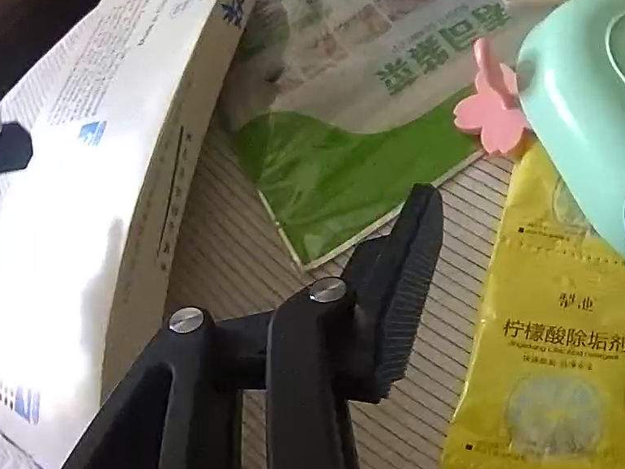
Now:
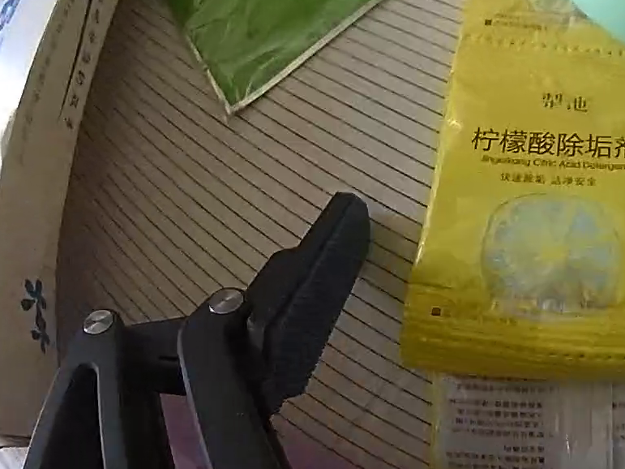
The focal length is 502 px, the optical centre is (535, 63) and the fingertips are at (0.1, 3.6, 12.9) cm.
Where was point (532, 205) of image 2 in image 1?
[544, 380]
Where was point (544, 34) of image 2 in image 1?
[565, 243]
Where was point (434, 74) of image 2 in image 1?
[475, 262]
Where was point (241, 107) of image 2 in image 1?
[313, 267]
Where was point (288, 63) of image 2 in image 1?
[353, 235]
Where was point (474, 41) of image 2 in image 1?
[509, 245]
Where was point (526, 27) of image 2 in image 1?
[551, 237]
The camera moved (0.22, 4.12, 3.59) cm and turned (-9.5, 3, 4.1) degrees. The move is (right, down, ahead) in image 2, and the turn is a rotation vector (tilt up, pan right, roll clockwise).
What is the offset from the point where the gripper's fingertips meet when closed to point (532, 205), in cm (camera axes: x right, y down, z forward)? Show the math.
In image 1: (544, 380)
Lens distortion: too large to triangulate
Depth ≈ 10.8 cm
Right of the camera = (x − centre x) × depth / focal length = (532 − 535) × 10.8 / 502 = -0.1 cm
Down from the camera = (y − centre y) × depth / focal length = (205 − 63) × 10.8 / 502 = 3.1 cm
From the fingertips = (right, down, depth) − fingertips = (-0.1, 3.1, 10.8) − (0.1, 3.6, 12.9) = (-0.2, -0.5, -2.1) cm
Between the fingers? maybe
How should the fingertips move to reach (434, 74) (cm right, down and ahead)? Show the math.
In image 1: (475, 262)
Lens distortion: too large to triangulate
Depth ≈ 14.3 cm
Right of the camera = (x − centre x) × depth / focal length = (434 − 535) × 14.3 / 502 = -2.9 cm
Down from the camera = (y − centre y) × depth / focal length = (74 − 63) × 14.3 / 502 = 0.3 cm
From the fingertips = (right, down, depth) − fingertips = (-2.9, 0.3, 14.3) − (0.1, 3.6, 12.9) = (-3.0, -3.3, 1.4) cm
Between the fingers? no
